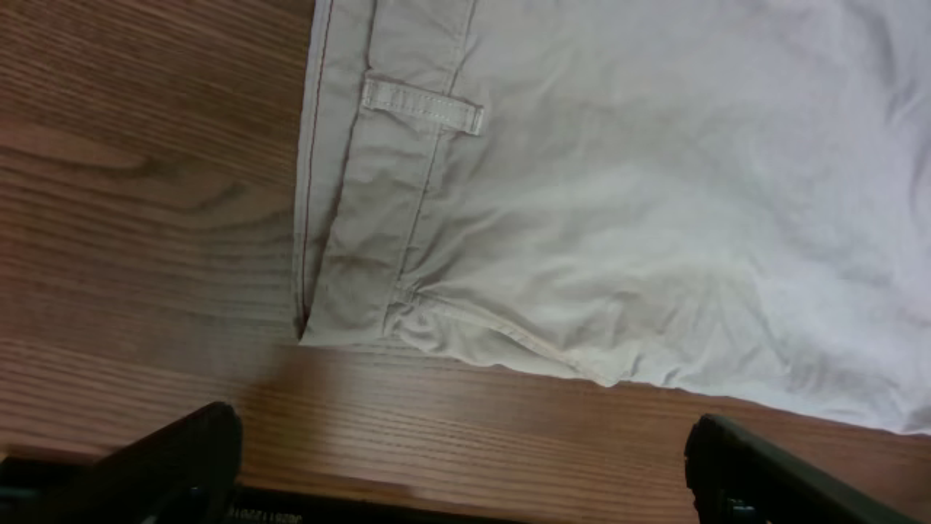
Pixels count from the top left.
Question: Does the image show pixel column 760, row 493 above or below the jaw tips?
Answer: below

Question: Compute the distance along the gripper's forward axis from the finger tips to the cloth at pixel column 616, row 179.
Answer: 168 mm

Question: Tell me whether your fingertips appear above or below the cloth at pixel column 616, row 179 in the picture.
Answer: below

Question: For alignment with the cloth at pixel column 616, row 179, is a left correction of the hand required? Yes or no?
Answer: no

